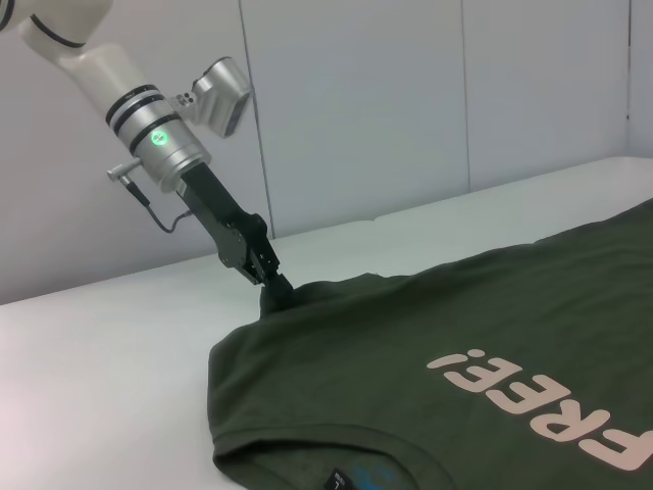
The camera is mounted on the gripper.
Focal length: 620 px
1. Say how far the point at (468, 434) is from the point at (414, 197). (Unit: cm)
About 72cm apart.
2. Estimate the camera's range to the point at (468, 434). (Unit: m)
It's roughly 0.39m from the lens.
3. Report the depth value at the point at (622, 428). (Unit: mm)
That's 378mm.
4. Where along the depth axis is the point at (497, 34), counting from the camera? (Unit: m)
It's roughly 1.09m from the lens.
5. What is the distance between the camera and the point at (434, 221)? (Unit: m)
Somewhere near 0.94m.
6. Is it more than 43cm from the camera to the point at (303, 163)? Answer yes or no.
yes
